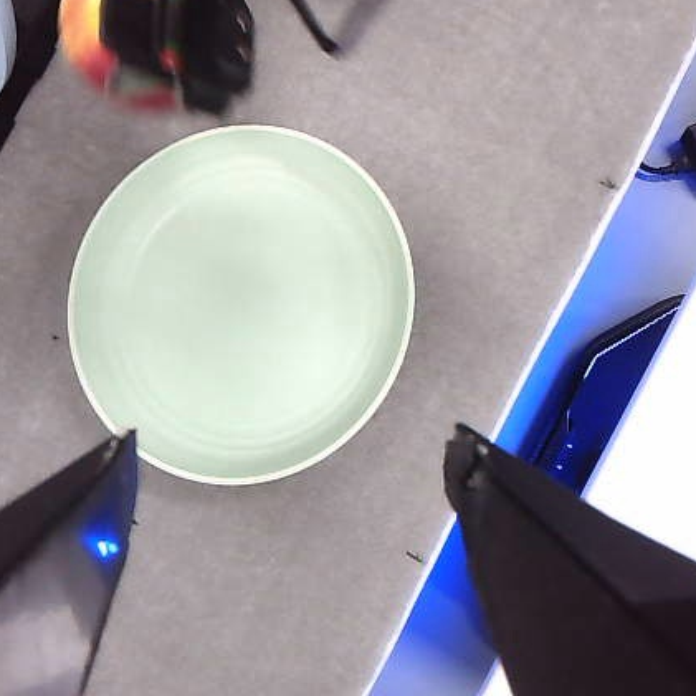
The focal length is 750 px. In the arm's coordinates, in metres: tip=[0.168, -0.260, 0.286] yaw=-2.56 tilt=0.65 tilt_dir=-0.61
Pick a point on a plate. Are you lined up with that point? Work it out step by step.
Plate: at (242, 286)
Going straight down, the gripper lands at: (440, 471)
Gap right in the picture ≈ -0.107 m
Gap up in the picture ≈ 0.105 m
Picture right, in the arm's axes = (cos(yaw), sin(yaw)) = (cos(-2.56), sin(-2.56)) = (-0.836, -0.549)
Picture up, in the arm's axes = (-sin(yaw), cos(yaw)) = (0.549, -0.836)
Move = gap right · picture right + gap up · picture up = -0.107 · (-0.836, -0.549) + 0.105 · (0.549, -0.836) = (0.147, -0.029) m
New position = tip + move = (0.168, -0.260) + (0.147, -0.029) = (0.315, -0.289) m
Length of the move = √(0.147² + (-0.029)²) = 0.150 m
Lined up (within 0.02 m)? 0.150 ≥ 0.02, so no
